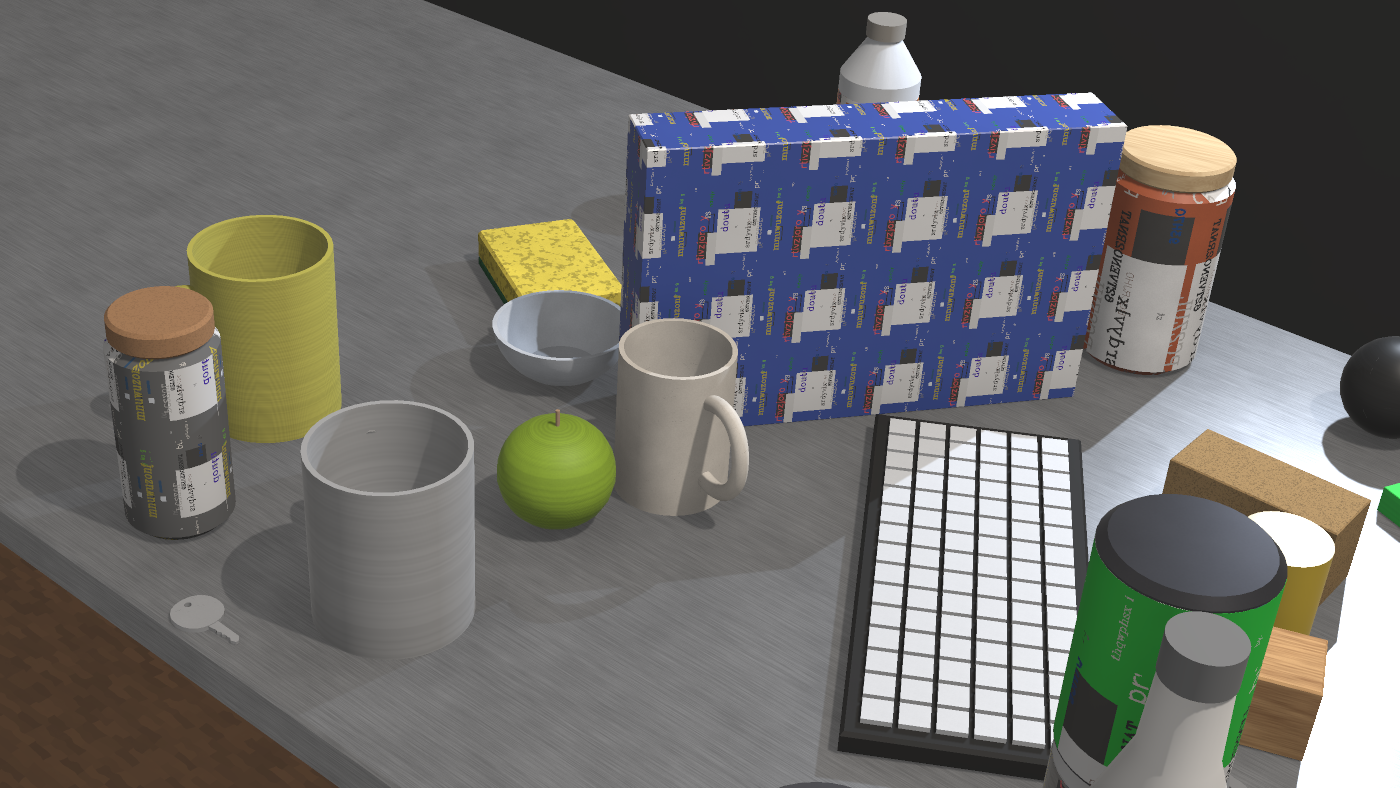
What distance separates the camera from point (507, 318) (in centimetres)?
120.8

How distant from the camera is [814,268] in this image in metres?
1.112

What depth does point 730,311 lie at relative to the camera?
1.114 m

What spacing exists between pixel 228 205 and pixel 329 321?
0.319m

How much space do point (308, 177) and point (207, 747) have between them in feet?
2.847

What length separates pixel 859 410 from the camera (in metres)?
1.179

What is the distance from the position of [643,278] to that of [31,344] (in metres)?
0.421

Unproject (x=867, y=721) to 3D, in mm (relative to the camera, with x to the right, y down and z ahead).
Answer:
(84, 164, 914)

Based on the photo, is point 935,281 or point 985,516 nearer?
point 985,516

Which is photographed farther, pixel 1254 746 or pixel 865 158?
pixel 865 158

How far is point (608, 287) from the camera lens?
1252mm

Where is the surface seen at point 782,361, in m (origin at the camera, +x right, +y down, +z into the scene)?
(0.052, -0.020, 1.143)

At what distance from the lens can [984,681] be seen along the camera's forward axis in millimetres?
943

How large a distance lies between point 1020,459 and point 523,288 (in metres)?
0.358

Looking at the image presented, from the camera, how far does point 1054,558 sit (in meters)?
1.037

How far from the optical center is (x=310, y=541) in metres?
0.942

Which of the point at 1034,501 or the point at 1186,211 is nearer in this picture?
the point at 1034,501
